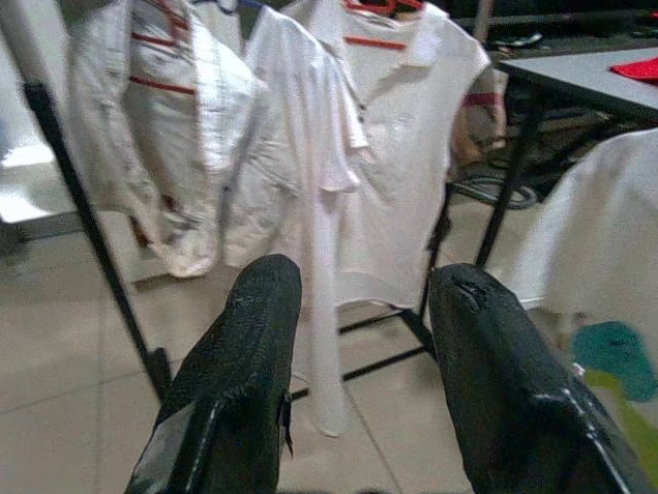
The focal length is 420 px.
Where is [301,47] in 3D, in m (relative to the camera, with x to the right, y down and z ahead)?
(-0.034, -0.251, 0.527)

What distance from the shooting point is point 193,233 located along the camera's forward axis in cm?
64.2

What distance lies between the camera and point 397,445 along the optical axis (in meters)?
0.923

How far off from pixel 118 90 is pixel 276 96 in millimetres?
205

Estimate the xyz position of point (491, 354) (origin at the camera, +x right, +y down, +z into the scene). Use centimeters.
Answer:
(2.6, 1.7, 6.6)

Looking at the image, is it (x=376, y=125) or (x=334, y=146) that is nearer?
(x=334, y=146)

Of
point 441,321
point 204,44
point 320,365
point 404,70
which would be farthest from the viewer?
point 320,365

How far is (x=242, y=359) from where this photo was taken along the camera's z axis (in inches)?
2.50

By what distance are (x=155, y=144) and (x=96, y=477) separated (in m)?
0.703

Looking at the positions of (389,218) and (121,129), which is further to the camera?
(389,218)

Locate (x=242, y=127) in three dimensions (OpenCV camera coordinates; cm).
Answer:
(-11.3, -15.5, 54.9)

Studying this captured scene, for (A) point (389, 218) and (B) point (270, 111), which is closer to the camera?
(B) point (270, 111)

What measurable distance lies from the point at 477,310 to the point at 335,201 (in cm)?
55.2

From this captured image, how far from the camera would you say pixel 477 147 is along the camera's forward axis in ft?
2.212

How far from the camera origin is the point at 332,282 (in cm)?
71.4

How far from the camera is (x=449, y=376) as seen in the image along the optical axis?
87mm

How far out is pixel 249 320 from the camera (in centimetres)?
7.1

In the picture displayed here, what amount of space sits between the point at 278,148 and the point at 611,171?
0.391 metres

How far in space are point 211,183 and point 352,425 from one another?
677 mm

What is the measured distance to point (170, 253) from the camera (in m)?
0.614

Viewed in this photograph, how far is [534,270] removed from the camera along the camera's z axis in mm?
471

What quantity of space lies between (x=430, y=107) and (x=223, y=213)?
14.50 inches

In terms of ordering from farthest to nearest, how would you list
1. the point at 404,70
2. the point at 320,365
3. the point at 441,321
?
the point at 320,365
the point at 404,70
the point at 441,321
